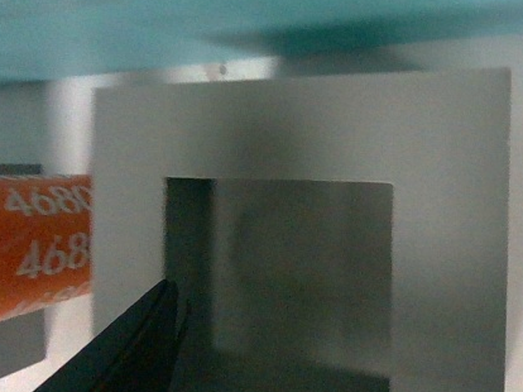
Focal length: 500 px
> Cropping steadily from the left border, which object starts losing pixels first: the square-recess cube at 452,191 or the orange cylinder at 4,248?
[A] the square-recess cube [B] the orange cylinder
[B]
> Would the square-recess cube at 452,191 lead if the orange cylinder at 4,248 and the square-recess cube at 452,191 got reeled in toward the camera together?
[A] yes [B] no
[A]
> If the square-recess cube at 452,191 were shoved straight toward the orange cylinder at 4,248, which way would it slide in the camera's view, left or right?
[A] left [B] right
[A]
